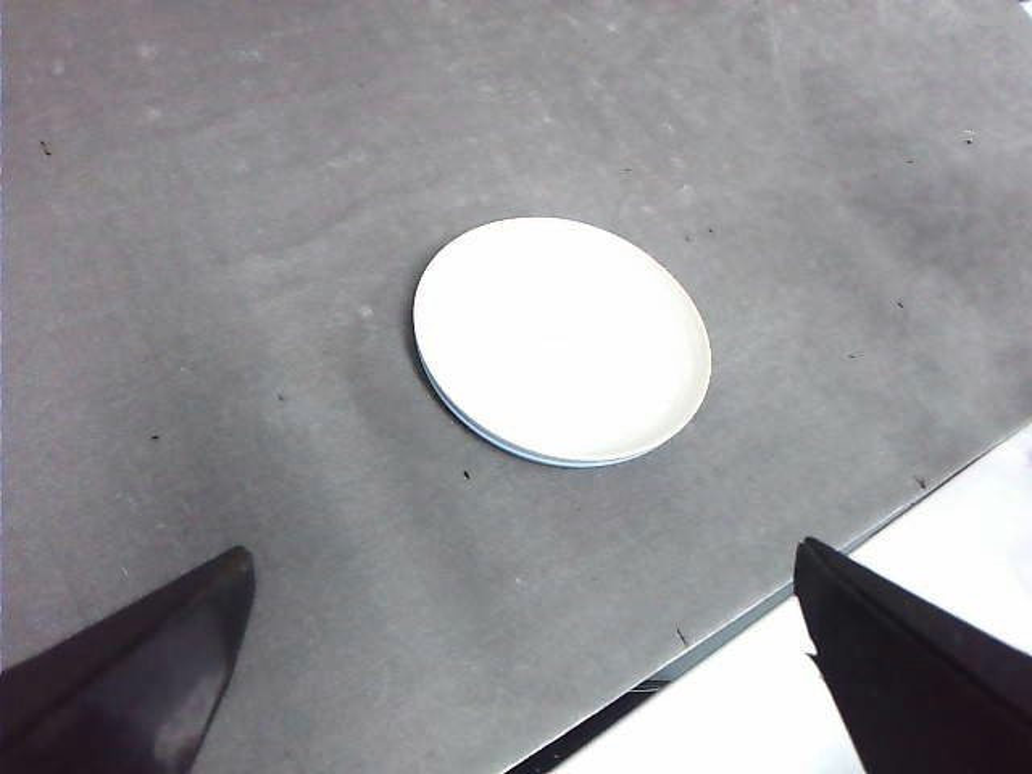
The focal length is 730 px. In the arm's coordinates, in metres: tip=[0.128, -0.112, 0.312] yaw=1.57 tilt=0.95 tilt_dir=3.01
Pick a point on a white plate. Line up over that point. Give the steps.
White plate: at (561, 337)
Spot straight below the gripper: (431, 768)
Gap right in the image ≈ 0.071 m
Gap up in the image ≈ 0.266 m
Image right, in the arm's axes = (cos(yaw), sin(yaw)) = (cos(1.57), sin(1.57)) = (0.001, 1.000)
Image up, in the arm's axes = (-sin(yaw), cos(yaw)) = (-1.000, 0.001)
Move = gap right * image right + gap up * image up = 0.071 * (0.001, 1.000) + 0.266 * (-1.000, 0.001) = (-0.266, 0.071) m
New position = tip + move = (0.128, -0.112) + (-0.266, 0.071) = (-0.138, -0.041) m
Length of the move = sqrt((-0.266)^2 + 0.071^2) = 0.275 m
Lined up before the move (within 0.02 m)? 0.275 >= 0.02, so no
